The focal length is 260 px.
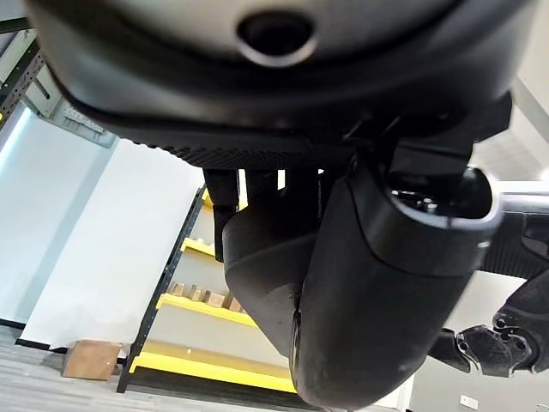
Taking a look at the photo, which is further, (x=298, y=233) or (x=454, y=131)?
(x=298, y=233)

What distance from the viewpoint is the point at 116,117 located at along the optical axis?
0.06 m

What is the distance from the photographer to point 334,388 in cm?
9.7

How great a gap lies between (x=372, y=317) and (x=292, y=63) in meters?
0.07

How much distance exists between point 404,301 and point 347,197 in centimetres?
3.4

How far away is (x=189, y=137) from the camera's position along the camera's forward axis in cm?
6.4

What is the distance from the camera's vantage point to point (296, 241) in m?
0.09

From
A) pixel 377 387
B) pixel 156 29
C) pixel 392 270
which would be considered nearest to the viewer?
pixel 156 29

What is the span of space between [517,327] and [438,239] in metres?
0.26

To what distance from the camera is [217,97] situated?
56mm

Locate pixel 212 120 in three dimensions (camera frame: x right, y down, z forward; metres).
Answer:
(-0.017, -0.022, 0.060)

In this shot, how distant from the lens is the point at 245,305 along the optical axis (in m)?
0.11

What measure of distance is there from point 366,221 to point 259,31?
47 millimetres

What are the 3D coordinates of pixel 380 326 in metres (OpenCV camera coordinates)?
(0.028, 0.033, 0.079)

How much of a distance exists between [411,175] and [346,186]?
0.02 m

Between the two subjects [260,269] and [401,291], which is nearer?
[401,291]

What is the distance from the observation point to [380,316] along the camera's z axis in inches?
3.03

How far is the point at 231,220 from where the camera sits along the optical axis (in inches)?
4.61

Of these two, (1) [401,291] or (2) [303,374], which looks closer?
(1) [401,291]

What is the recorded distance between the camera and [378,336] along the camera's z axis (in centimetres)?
8.1

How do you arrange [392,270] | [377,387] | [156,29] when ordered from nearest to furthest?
[156,29] < [392,270] < [377,387]

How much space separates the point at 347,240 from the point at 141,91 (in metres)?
0.06

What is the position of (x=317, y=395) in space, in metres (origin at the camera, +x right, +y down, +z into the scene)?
(0.012, 0.070, 0.102)
